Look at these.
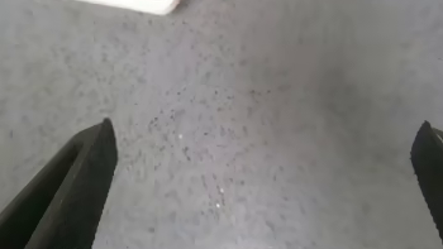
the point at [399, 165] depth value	14 in
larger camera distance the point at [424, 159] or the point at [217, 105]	the point at [217, 105]
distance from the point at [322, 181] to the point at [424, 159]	10 in
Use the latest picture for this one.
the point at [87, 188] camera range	4 in
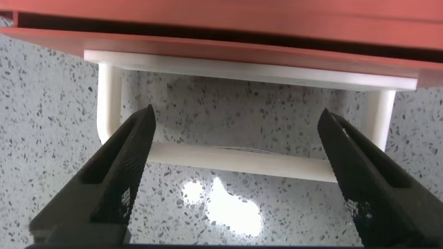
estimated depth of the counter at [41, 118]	6 in
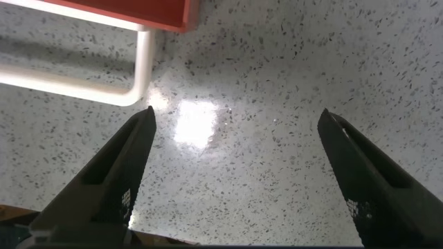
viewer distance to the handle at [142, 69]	5 in
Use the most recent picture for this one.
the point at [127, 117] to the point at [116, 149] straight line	4 in
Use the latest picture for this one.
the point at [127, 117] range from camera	8 in
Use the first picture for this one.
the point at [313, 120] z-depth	14 in
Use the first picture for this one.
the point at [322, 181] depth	14 in
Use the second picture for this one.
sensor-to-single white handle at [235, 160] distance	5 in
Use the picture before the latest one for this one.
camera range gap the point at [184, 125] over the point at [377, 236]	3 in
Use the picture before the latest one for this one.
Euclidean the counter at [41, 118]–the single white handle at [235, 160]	6 in
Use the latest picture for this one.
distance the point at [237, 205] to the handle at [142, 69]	6 in
